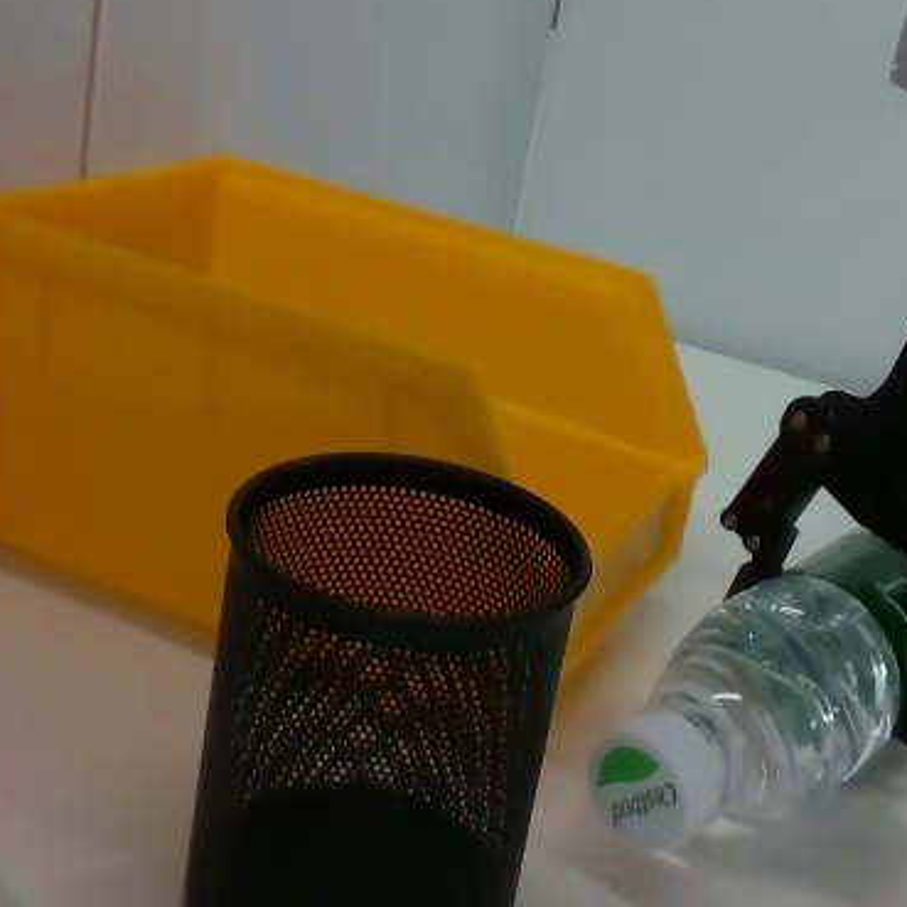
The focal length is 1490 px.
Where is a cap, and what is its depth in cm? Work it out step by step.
Pixel: (659, 773)
Edge pixels: (611, 827), (705, 733)
Span in the image = sqrt((705 - 611)**2 + (827 - 733)**2) = 133 px
True span ~ 3.5 cm
Depth = focal length * true span / span in the image = 1490 * 3.5 / 133 = 39.2 cm
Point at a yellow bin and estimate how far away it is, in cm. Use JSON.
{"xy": [200, 323], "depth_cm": 44.1}
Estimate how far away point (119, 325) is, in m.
0.456
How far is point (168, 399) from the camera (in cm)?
45.6
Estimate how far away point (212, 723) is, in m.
0.342
